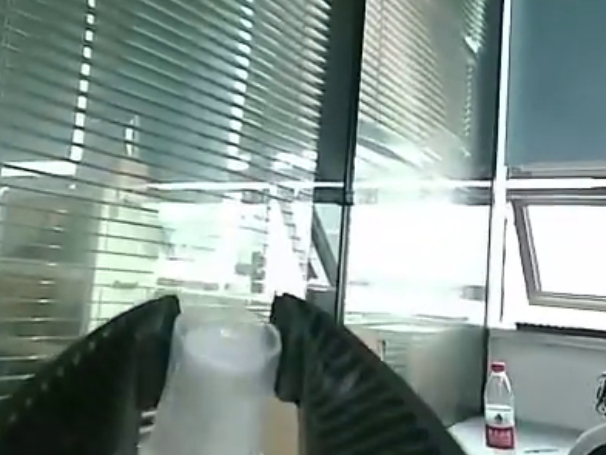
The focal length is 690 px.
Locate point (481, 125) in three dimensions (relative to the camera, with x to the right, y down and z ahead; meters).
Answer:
(0.585, -0.336, 2.330)

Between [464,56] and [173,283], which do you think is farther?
[464,56]

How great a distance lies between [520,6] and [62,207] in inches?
81.08

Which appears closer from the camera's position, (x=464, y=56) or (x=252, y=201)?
(x=252, y=201)

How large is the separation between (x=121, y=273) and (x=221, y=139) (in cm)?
30.5

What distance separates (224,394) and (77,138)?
0.826 m

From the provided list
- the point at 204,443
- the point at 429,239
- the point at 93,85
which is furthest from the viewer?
the point at 429,239

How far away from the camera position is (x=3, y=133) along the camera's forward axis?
79.4cm

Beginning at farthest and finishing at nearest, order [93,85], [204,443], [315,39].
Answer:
[315,39]
[93,85]
[204,443]

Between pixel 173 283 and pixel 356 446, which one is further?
pixel 173 283

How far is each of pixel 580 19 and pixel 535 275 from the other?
92.5 cm

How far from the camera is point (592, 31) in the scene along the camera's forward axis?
235.5cm

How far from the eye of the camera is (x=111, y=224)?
95.3 centimetres

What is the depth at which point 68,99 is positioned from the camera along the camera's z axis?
87.3 centimetres

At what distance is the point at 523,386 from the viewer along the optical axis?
2.679 meters

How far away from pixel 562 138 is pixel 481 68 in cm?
37.8

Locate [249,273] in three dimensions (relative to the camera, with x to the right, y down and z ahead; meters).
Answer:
(-0.098, 0.084, 1.260)

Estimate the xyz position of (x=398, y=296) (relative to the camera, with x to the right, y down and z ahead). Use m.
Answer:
(0.248, 0.180, 1.848)

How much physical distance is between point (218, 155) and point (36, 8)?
1.321ft

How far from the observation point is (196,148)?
109.9cm

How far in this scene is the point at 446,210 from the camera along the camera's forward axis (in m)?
2.109

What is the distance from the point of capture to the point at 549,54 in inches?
95.51

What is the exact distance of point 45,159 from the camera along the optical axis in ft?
2.782
